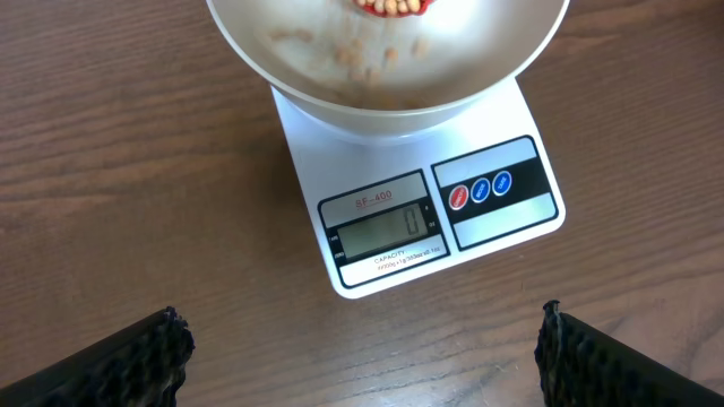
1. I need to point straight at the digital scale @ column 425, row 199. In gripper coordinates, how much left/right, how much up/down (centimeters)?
Shift 3.8 centimeters to the right and 2.4 centimeters down.
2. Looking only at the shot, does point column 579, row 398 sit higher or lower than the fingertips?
In the shot, point column 579, row 398 appears lower than the fingertips.
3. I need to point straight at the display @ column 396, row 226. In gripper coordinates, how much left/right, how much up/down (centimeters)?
To center the display @ column 396, row 226 on the tool axis, the gripper moves 2.0 centimeters to the right and 3.8 centimeters down.
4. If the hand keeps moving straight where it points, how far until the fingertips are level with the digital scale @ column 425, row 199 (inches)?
Around 5.2 inches to go.
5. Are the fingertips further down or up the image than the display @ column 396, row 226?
The fingertips are further down in the image.
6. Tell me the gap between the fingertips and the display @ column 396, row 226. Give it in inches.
5.1 inches in a straight line.
